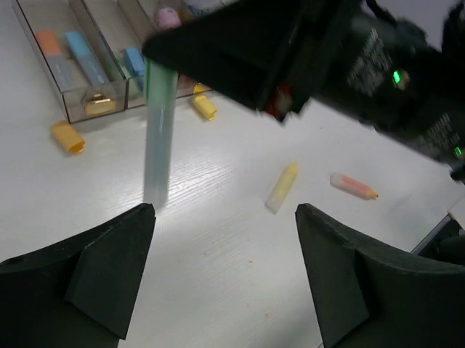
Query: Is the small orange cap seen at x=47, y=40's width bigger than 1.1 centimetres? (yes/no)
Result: yes
